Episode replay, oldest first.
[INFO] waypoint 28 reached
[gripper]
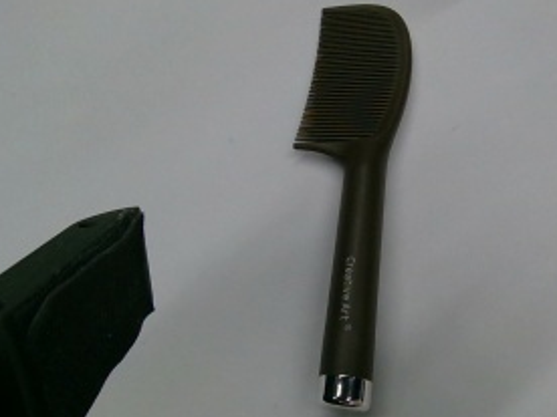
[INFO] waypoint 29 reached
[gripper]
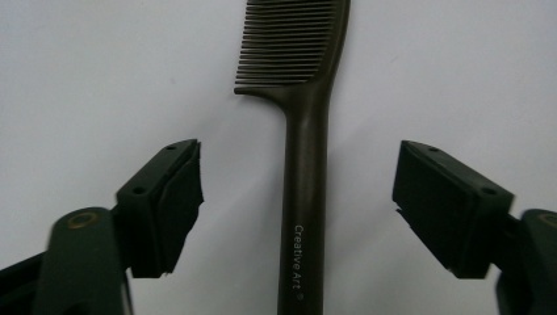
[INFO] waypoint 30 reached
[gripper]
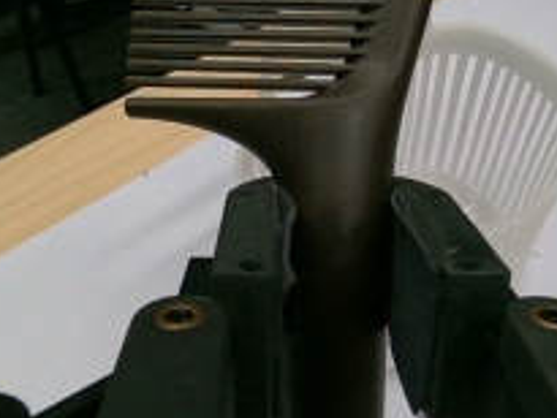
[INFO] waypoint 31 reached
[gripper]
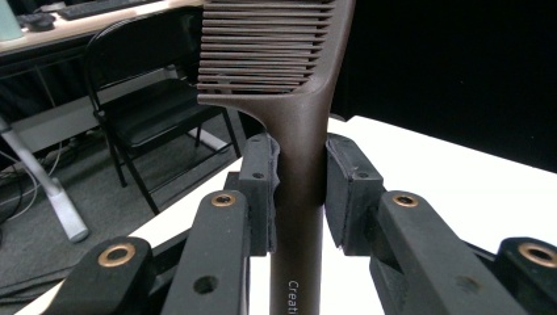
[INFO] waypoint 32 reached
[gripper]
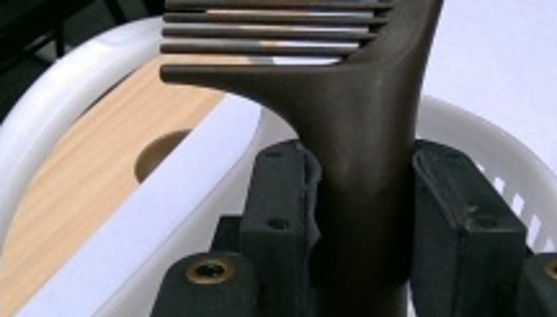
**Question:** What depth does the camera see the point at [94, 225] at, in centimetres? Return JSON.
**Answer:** {"answer_cm": 28.9}

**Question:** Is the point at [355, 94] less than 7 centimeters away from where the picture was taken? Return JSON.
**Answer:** {"answer": false}

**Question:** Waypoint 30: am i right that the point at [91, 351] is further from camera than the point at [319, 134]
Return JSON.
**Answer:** {"answer": true}

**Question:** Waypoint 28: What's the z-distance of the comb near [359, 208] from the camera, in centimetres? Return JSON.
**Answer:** {"answer_cm": 17.7}

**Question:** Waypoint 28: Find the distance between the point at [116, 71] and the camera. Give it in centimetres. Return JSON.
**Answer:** {"answer_cm": 26.9}

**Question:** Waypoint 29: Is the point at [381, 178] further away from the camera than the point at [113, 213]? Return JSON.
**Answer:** {"answer": true}

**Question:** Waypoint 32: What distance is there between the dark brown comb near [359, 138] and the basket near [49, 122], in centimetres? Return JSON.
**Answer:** {"answer_cm": 5.2}

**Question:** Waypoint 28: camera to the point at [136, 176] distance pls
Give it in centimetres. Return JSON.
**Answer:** {"answer_cm": 23.0}

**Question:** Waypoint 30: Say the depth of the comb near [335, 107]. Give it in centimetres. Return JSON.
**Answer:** {"answer_cm": 9.7}

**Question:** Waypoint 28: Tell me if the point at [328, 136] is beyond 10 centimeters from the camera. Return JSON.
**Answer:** {"answer": true}

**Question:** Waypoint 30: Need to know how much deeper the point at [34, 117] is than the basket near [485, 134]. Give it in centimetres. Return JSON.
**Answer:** {"answer_cm": 116.8}

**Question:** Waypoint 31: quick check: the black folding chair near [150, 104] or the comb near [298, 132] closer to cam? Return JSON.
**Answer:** {"answer": "comb"}

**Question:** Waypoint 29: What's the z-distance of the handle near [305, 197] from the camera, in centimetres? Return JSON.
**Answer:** {"answer_cm": 11.8}

